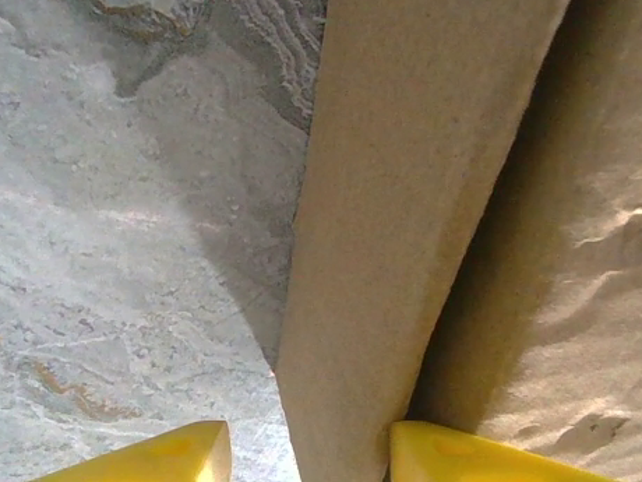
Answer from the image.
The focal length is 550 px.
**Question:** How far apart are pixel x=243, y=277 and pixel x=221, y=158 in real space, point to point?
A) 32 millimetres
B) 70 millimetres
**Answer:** A

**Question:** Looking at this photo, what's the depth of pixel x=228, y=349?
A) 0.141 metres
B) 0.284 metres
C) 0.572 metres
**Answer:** A

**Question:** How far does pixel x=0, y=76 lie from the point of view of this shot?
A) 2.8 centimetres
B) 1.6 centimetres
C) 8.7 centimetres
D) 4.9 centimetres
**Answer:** C

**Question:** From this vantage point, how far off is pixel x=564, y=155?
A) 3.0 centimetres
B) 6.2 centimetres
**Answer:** B

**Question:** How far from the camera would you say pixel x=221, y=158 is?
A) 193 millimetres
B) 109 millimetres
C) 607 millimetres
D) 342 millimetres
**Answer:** B

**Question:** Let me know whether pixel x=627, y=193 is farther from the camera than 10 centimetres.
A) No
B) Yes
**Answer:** A

